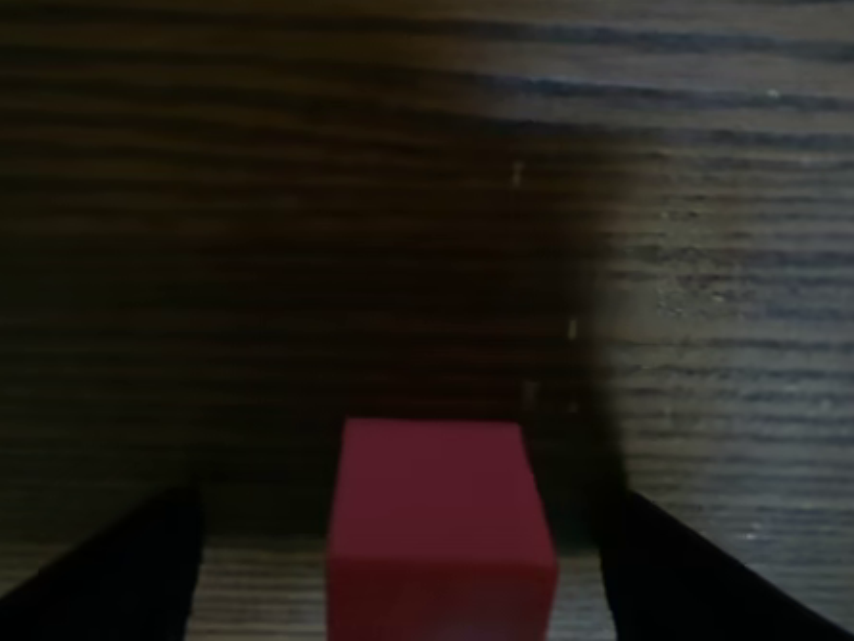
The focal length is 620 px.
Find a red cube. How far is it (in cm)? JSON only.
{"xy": [442, 555], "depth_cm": 6.9}
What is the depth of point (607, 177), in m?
0.078
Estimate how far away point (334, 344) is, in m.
0.088
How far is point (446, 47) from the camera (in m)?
0.073
